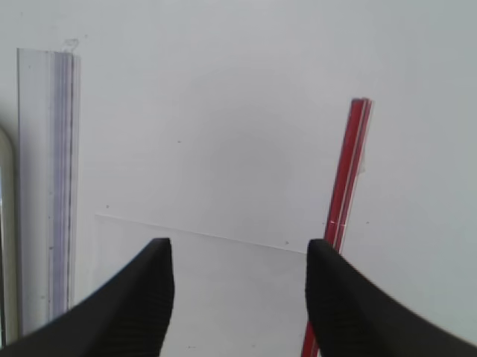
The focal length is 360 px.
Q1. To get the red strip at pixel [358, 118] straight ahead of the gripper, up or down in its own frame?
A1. up

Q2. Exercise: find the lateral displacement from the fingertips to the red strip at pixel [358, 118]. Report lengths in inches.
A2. 2.6 inches right

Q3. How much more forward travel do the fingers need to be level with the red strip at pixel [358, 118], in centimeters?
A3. 10.2 centimeters

